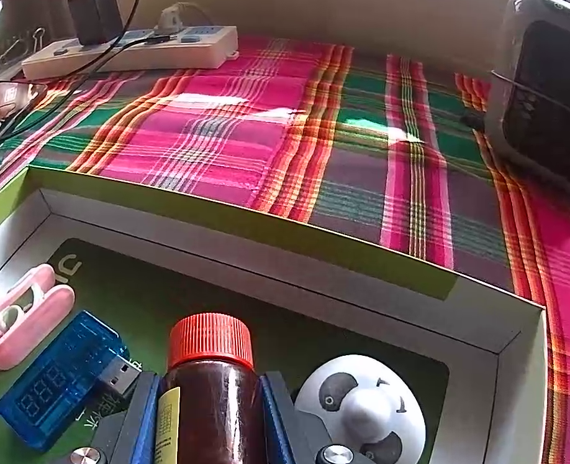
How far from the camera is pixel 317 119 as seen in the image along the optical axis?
265 millimetres

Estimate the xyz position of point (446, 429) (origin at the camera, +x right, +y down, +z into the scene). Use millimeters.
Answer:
(63, 68, 117)

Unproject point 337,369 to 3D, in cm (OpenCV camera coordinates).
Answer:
(1.8, 4.2, 11.5)

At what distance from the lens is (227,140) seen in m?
0.241

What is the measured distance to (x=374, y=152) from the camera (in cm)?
23.9

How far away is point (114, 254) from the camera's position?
166 mm

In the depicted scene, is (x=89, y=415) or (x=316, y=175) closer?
(x=89, y=415)

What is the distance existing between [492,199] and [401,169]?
0.063 meters

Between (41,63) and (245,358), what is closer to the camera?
(245,358)

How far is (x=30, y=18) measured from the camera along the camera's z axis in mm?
444

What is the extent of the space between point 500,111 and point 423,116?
0.227ft

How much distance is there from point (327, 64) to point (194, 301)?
0.294 meters

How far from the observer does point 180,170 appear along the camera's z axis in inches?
8.55

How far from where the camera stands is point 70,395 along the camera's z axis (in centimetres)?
10.7

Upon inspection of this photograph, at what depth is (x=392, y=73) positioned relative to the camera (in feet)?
1.149

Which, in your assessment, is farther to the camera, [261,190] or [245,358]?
[261,190]

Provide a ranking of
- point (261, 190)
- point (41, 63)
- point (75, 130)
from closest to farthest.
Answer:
point (261, 190)
point (75, 130)
point (41, 63)

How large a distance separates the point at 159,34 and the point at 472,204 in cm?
33.8

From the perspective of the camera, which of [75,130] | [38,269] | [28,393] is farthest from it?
[75,130]

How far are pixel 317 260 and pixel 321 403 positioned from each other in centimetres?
5.3

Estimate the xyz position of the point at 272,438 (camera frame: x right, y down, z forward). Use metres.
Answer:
(-0.001, 0.051, 0.087)

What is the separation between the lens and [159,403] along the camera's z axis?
0.316 ft

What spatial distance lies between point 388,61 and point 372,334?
331mm
